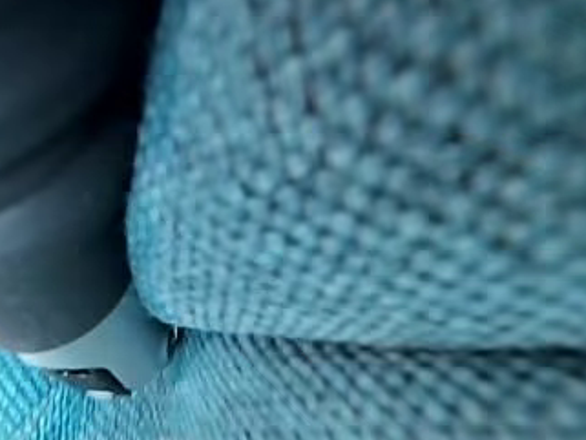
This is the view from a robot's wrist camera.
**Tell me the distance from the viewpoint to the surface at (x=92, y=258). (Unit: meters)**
Around 0.067 m

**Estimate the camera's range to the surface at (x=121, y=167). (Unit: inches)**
Around 2.4 in

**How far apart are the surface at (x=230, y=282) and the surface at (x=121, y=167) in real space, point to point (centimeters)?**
Around 1.8 cm

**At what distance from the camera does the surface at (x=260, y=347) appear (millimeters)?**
Around 72 mm

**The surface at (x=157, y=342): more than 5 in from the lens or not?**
No

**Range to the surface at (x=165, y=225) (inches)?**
Around 2.4 in

